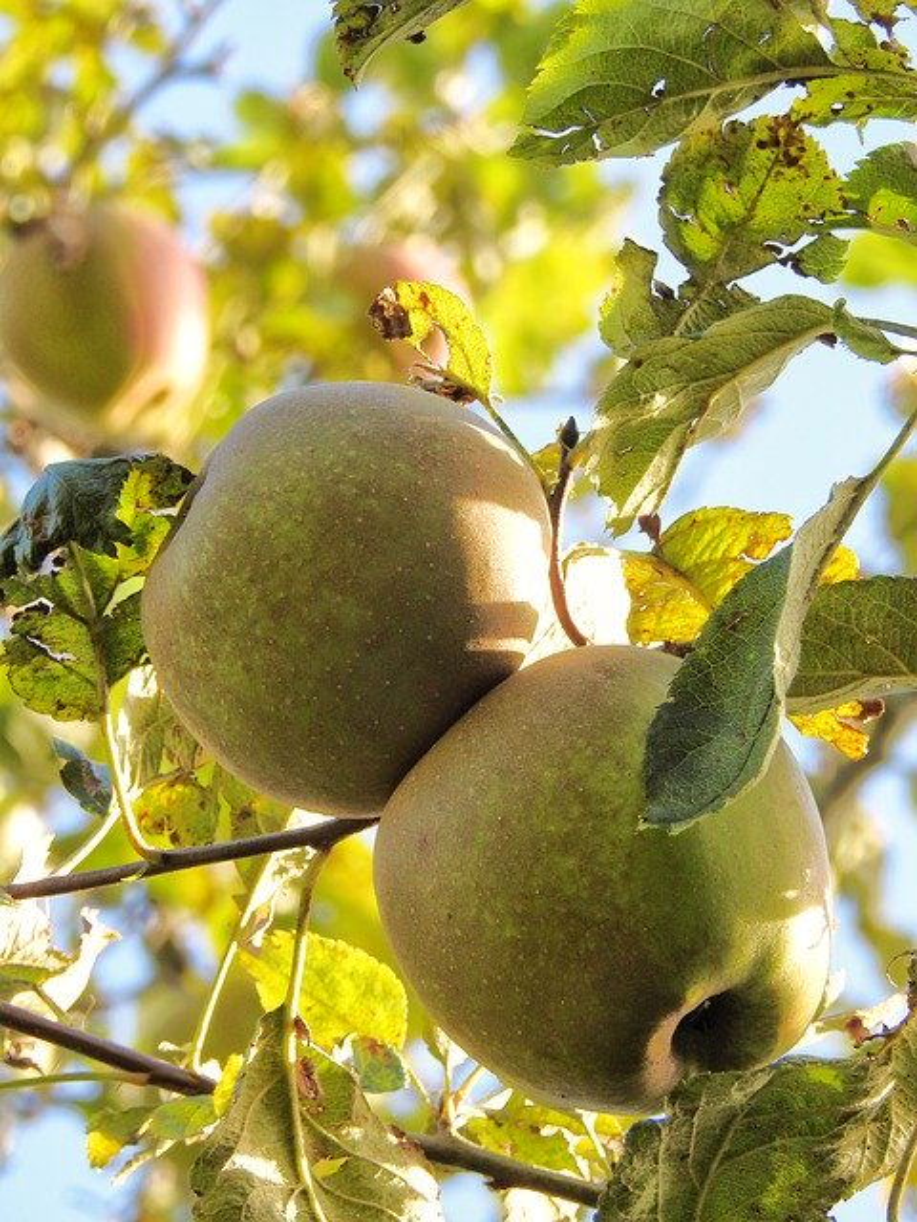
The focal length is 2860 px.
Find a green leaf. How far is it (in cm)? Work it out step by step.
Pixel: (690, 398)
Edge pixels: (595, 482), (809, 298)
Size in pixels = √((809 − 595)² + (482 − 298)²) = 282 px
Actual size ≈ 4.6 cm
Distance = focal length × actual size ÷ size in pixels = 2860 × 4.6 ÷ 282 = 46.7 cm
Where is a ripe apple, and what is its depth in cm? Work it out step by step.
Pixel: (600, 894)
Edge pixels: (425, 757), (791, 1043)
Size in pixels = √((791 − 425)² + (1043 − 757)²) = 464 px
Actual size ≈ 7.2 cm
Distance = focal length × actual size ÷ size in pixels = 2860 × 7.2 ÷ 464 = 44.4 cm
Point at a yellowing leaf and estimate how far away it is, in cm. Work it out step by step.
Pixel: (333, 990)
Edge pixels: (243, 951), (405, 1022)
Size in pixels = √((405 − 243)² + (1022 − 951)²) = 177 px
Actual size ≈ 3.4 cm
Distance = focal length × actual size ÷ size in pixels = 2860 × 3.4 ÷ 177 = 54.9 cm
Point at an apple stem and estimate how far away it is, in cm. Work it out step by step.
Pixel: (554, 533)
Edge pixels: (570, 417), (574, 644)
Size in pixels = √((574 − 570)² + (644 − 417)²) = 227 px
Actual size ≈ 3.9 cm
Distance = focal length × actual size ÷ size in pixels = 2860 × 3.9 ÷ 227 = 49.1 cm
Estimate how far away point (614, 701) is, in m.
0.451
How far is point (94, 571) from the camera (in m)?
0.506
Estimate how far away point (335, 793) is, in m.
0.478
